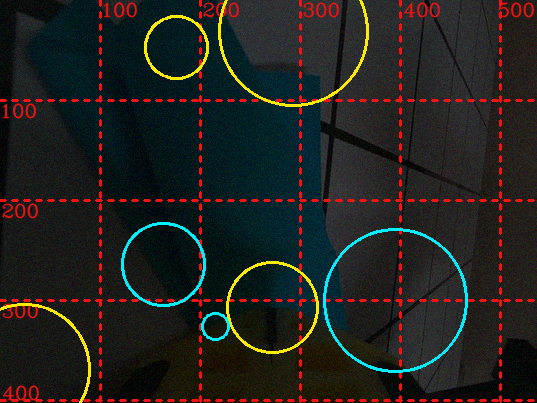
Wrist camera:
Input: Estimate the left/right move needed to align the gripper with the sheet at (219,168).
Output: Probably 0.5 in to the left.
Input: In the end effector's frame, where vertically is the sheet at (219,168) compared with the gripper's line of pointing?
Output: Should be 1.8 in up.
